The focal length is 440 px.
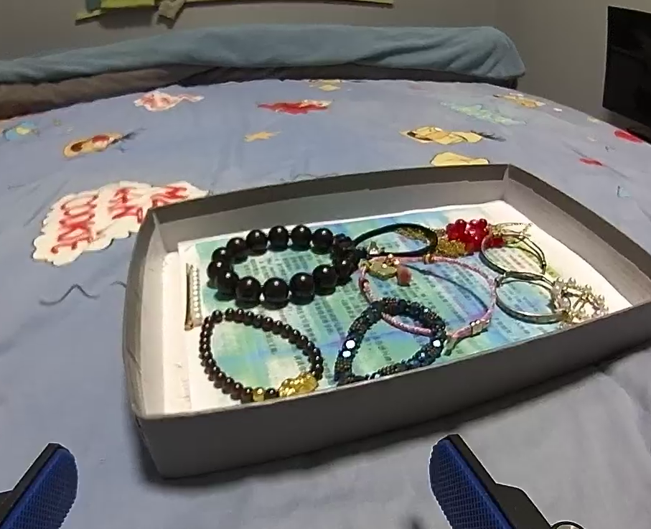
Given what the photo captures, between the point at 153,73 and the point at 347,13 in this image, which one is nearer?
the point at 153,73

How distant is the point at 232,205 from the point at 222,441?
19.3 cm

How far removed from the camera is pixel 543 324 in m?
0.226

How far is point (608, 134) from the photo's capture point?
74.1 centimetres

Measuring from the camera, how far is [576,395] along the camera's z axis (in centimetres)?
17.6

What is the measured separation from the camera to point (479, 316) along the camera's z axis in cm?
23.3

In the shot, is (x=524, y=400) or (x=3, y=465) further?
(x=524, y=400)

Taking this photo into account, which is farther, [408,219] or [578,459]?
[408,219]

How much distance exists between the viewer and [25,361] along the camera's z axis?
0.186 meters

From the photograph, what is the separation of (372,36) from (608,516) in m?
1.244

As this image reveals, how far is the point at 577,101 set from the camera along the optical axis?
1.719 meters

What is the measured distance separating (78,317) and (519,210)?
13.25 inches

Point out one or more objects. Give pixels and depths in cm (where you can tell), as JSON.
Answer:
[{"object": "rolled blanket", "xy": [226, 57], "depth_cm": 103.3}, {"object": "slim pale bar", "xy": [191, 296], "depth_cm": 24.2}, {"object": "shallow grey tray", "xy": [397, 414], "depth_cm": 15.7}, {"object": "dark blue sparkly bracelet", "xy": [387, 339]}, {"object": "gold charm", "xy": [299, 386]}]

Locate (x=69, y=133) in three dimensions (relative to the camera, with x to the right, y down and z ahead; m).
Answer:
(-0.424, -0.239, 0.642)

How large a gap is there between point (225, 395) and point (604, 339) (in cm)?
18.4

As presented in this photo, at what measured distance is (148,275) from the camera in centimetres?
23.8

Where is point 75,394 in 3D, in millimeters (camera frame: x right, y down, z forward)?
(-112, 57, 171)

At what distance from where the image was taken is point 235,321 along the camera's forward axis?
224mm
